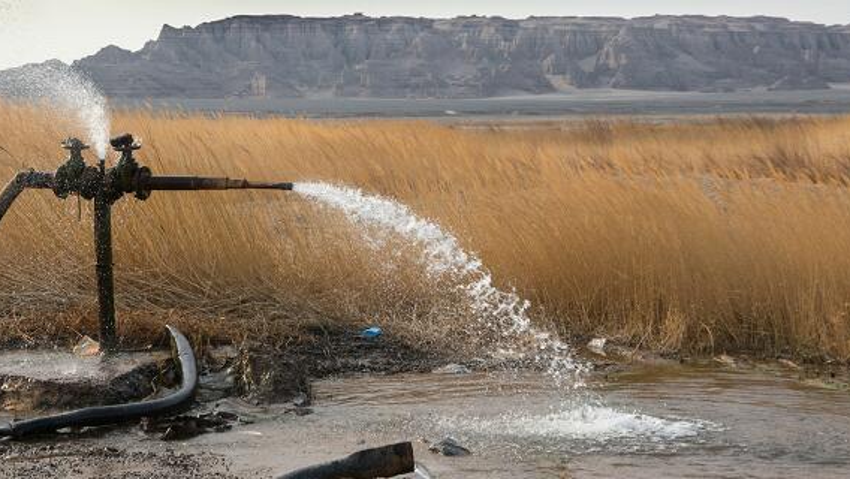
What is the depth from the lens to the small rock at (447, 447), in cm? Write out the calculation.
Edges: (428, 449), (470, 450)
Physical span parallel to the image plane ≈ 14.2 cm
Span in pixels = √((470 − 428)² + (450 − 449)²) = 42 px
Focal length ≈ 1280 px
Depth = focal length × physical span ÷ span in pixels = 1280 × 14.2 ÷ 42 = 432.8 cm
